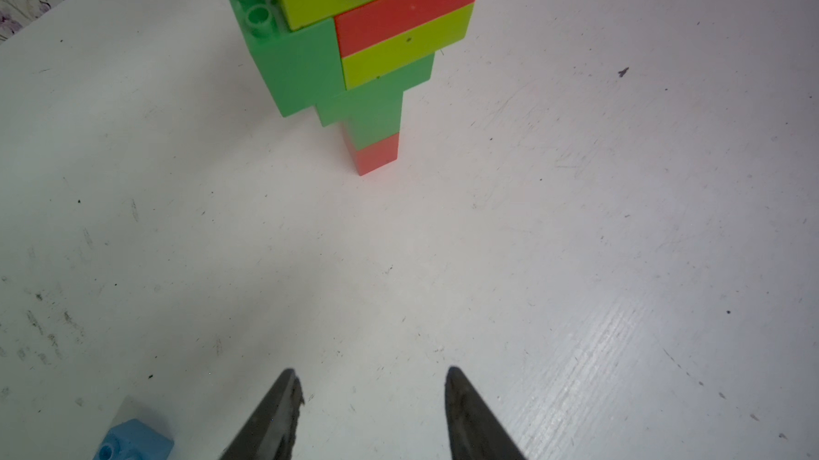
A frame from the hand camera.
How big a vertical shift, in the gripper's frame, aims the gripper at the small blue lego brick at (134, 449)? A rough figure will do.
10 cm down in the wrist view.
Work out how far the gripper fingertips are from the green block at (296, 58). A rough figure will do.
10 cm, roughly.
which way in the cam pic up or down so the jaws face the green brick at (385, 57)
It has to go up to point at the green brick at (385, 57).
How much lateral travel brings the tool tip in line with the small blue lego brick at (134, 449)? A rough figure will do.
It's 13 cm left.
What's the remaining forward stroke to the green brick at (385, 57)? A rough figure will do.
7 cm ahead.
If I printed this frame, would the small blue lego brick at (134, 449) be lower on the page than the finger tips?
Yes.
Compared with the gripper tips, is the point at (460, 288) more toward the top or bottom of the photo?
The point at (460, 288) is nearer the top of the photo than the gripper tips.
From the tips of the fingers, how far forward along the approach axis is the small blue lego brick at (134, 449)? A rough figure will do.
Estimated 4 cm.
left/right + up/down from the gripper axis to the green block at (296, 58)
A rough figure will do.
The in-plane displacement from the gripper axis to the green block at (296, 58) amounts to 3 cm left and 8 cm up.
